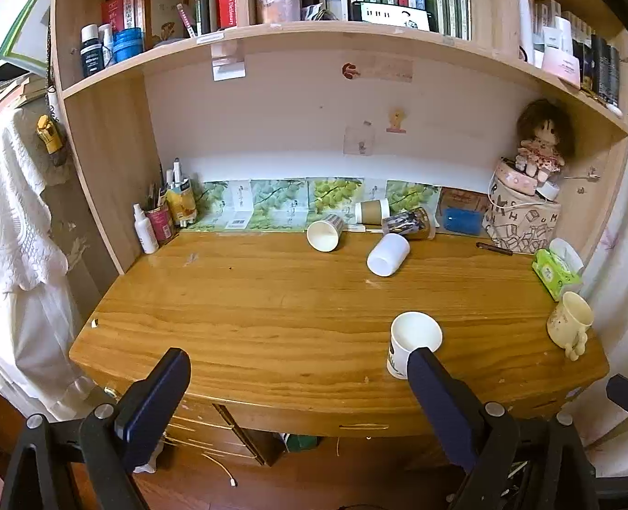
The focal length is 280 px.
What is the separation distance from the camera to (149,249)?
0.629m

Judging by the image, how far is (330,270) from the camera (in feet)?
1.895

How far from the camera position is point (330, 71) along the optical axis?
55.2 cm

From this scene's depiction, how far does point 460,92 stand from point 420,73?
0.111m

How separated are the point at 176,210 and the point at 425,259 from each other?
63.4 cm

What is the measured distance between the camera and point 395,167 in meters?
0.683

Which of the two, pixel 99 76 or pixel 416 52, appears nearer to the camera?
pixel 99 76

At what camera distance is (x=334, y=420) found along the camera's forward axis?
14.49 inches

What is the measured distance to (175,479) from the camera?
27.95 inches

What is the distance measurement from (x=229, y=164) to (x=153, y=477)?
3.800 ft

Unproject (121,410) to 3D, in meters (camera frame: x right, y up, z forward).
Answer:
(-0.059, -0.047, 0.061)

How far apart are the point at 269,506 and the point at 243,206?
1.011 metres

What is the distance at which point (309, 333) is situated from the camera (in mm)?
447

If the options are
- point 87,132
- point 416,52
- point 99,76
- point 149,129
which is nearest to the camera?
point 99,76

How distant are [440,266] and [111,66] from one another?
2.446 ft

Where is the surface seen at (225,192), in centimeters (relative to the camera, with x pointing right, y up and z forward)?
(-24.5, 17.8, 75.5)

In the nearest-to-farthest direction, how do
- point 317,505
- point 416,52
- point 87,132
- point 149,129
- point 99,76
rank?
point 99,76 → point 87,132 → point 416,52 → point 149,129 → point 317,505

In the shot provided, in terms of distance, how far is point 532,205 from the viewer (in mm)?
544

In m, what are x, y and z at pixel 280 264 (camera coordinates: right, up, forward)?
(-0.069, -0.020, 0.591)

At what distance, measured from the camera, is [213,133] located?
65.2 centimetres

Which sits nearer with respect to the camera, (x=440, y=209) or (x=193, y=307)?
(x=193, y=307)

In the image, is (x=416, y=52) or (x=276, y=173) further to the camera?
(x=276, y=173)

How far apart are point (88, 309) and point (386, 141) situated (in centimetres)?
85.5
